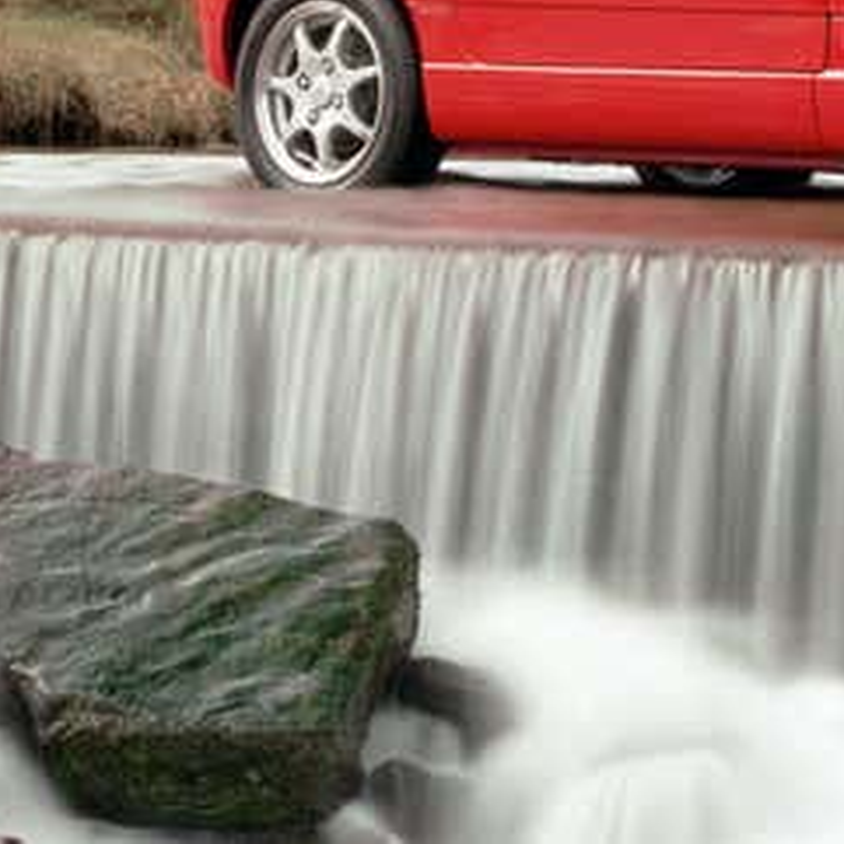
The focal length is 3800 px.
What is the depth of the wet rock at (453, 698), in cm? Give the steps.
Edge pixels: (403, 662), (506, 733)
True size ≈ 29.3 cm
Apparent size = sqrt((506 - 403)^2 + (733 - 662)^2) = 125 px
Depth = focal length * true size / apparent size = 3800 * 29.3 / 125 = 890.7 cm
